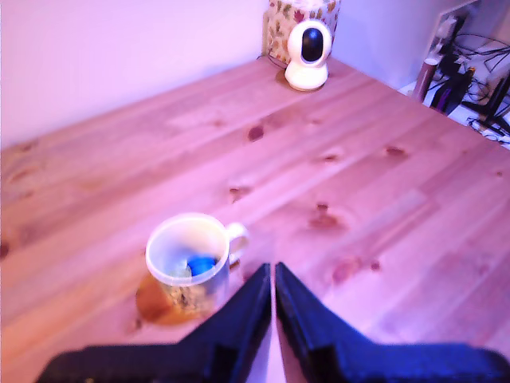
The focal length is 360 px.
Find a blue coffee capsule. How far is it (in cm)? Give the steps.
Pixel: (201, 264)
Endpoints: (190, 268), (213, 258)
Apparent span = √((213 - 190)² + (268 - 258)²) = 25 px
Real span ≈ 2.9 cm
Depth = focal length × real span / apparent span = 360 × 2.9 / 25 = 41.8 cm
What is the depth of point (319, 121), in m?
0.645
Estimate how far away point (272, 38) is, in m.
0.781
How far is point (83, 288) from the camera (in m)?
0.420
